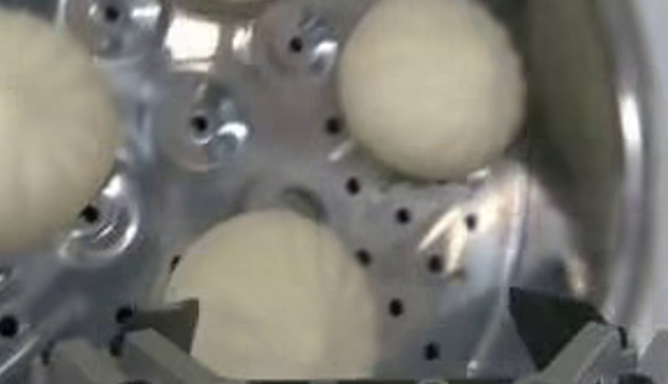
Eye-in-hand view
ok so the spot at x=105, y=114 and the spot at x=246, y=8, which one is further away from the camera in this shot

The spot at x=246, y=8

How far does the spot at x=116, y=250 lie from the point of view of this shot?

261 millimeters

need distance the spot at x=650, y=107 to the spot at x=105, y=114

183 millimeters

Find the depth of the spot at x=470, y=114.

269 millimeters

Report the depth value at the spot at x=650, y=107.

265 millimeters

